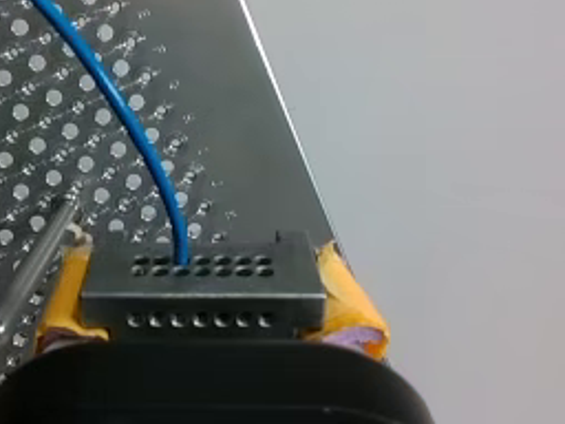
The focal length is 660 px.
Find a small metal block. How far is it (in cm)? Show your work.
Position in the image: (243, 294)
Opposite edges: (82, 290), (320, 284)
Apparent size = √((320 - 82)² + (290 - 284)²) = 238 px
Actual size ≈ 4.0 cm
Depth = focal length · actual size / apparent size = 660 · 4.0 / 238 = 11.1 cm
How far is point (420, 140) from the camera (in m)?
0.375
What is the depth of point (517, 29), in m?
0.369
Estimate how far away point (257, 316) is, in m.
0.110
